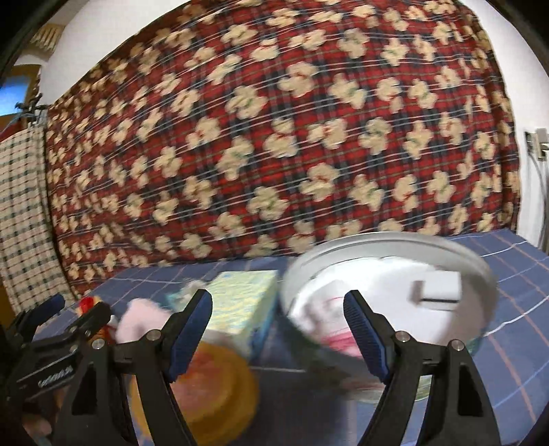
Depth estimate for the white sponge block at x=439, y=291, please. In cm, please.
About 19.7 centimetres
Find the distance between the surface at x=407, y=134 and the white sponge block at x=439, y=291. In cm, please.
About 32.1 centimetres
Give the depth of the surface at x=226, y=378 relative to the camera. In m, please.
About 0.129 metres
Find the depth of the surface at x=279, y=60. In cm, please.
About 30.4 centimetres
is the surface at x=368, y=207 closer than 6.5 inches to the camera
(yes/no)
No
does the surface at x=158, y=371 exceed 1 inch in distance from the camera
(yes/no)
Yes
